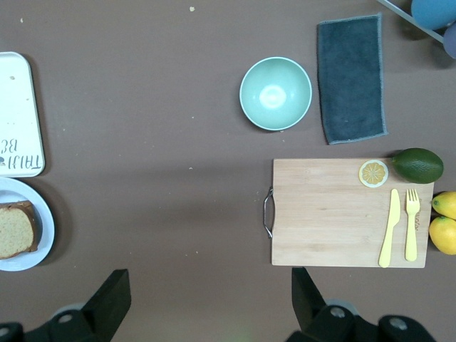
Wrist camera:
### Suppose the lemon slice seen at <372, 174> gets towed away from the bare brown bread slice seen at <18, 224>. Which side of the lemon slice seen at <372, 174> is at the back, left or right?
left

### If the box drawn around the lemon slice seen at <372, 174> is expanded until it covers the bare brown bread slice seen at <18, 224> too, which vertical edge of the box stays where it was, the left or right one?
right

